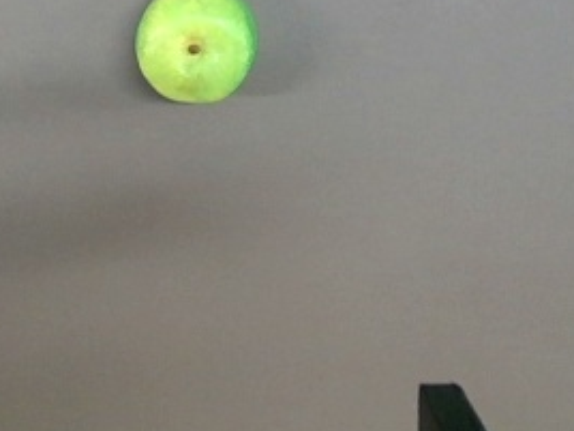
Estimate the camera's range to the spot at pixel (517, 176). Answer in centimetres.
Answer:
61 cm
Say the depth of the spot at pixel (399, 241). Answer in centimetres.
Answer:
62 cm
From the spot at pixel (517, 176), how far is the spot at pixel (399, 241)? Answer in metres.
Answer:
0.10 m
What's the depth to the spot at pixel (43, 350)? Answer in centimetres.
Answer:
64 cm
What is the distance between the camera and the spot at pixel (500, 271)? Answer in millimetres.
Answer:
635 mm
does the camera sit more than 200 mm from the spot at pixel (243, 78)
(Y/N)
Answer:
Y
